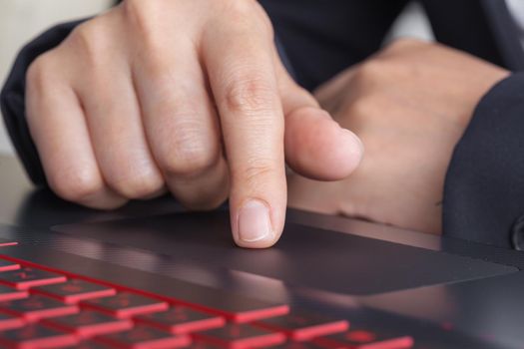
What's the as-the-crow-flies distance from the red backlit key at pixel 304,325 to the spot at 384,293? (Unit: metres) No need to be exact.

0.03

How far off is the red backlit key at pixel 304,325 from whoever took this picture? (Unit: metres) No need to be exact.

0.26

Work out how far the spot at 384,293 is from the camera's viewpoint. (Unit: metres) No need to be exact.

0.29

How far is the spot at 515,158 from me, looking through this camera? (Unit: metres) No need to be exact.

0.38

